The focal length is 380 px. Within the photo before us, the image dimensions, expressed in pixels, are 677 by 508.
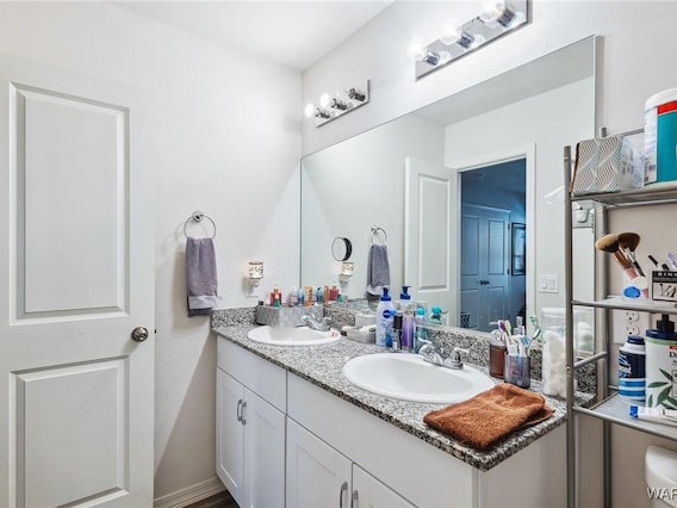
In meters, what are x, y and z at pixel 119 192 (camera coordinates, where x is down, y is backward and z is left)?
(-0.26, -1.61, 0.94)

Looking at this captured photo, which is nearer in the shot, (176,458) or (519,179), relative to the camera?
(519,179)

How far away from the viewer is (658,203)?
3.23ft

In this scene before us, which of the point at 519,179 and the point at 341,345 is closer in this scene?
the point at 519,179

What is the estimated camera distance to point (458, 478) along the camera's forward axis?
81 centimetres

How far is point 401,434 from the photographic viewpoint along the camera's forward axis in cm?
95

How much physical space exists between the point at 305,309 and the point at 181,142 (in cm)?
109

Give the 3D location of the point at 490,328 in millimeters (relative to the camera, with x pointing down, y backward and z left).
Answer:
(280, -1430, -570)

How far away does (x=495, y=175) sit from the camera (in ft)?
4.65

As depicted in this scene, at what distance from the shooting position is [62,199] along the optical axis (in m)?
1.48

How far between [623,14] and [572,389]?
1013mm

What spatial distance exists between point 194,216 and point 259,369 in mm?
867

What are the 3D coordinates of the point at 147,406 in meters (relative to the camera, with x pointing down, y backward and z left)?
(0.68, -1.67, 0.85)

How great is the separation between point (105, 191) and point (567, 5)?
1791 mm

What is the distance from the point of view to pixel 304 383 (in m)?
1.31

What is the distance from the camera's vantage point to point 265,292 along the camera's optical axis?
2.20m

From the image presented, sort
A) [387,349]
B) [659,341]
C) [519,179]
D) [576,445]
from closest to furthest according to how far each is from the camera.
1. [659,341]
2. [576,445]
3. [519,179]
4. [387,349]

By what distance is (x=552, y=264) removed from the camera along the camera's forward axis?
1254mm

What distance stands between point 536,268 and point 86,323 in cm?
173

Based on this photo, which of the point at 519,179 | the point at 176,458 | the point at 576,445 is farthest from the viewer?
the point at 176,458

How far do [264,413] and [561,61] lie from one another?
164cm

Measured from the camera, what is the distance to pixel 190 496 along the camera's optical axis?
1.92 meters

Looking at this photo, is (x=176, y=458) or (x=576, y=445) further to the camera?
(x=176, y=458)
